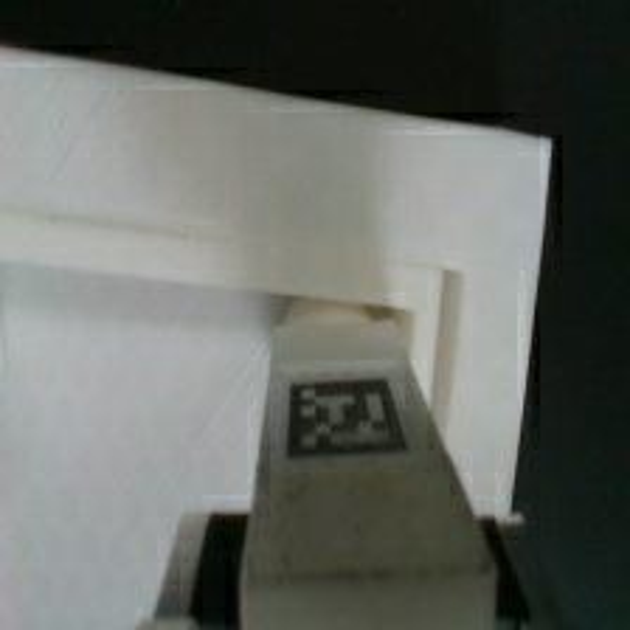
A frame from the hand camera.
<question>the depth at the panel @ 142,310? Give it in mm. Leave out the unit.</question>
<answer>133</answer>
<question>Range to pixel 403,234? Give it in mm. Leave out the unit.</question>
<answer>110</answer>
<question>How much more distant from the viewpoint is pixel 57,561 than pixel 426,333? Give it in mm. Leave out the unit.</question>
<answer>30</answer>
